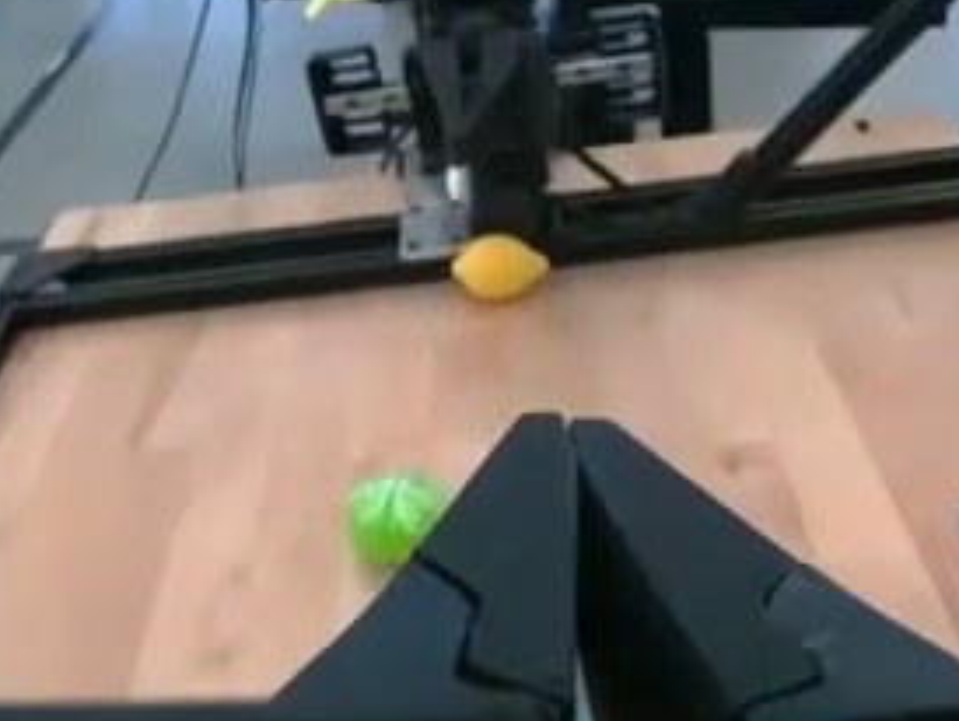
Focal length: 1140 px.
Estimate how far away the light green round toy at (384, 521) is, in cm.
54.7
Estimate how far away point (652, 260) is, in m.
0.767
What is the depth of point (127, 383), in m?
0.722
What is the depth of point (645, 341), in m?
0.695
